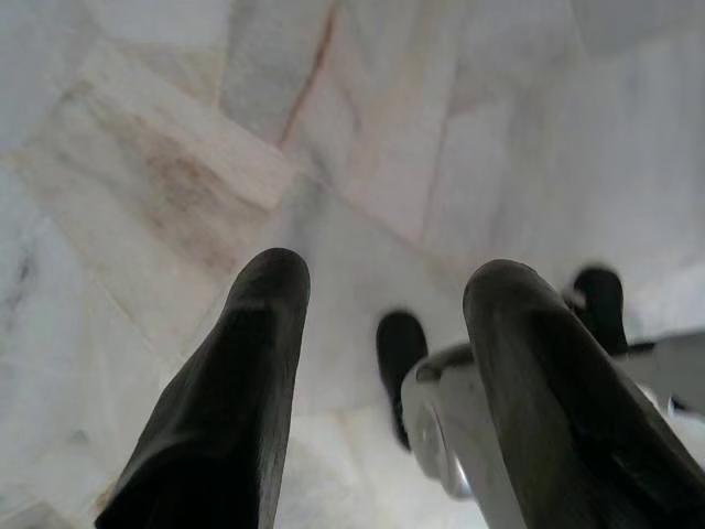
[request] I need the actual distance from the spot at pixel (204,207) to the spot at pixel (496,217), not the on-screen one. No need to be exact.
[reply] 411 millimetres.
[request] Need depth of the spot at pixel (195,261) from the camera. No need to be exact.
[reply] 629 millimetres.
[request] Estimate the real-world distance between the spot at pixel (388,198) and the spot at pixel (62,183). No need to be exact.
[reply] 460 millimetres.
